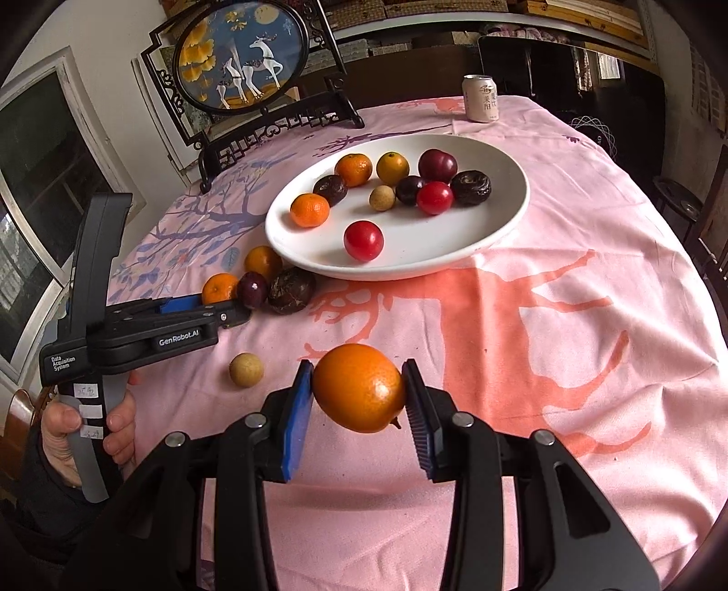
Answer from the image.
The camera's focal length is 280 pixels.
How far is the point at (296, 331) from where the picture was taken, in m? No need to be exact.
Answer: 0.20 metres
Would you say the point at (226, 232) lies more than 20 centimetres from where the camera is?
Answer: yes
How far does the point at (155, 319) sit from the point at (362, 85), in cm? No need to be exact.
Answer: 129 centimetres
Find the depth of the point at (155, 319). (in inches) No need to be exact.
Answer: 5 inches
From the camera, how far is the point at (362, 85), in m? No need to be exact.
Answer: 0.98 metres
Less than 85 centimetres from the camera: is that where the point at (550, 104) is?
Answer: no
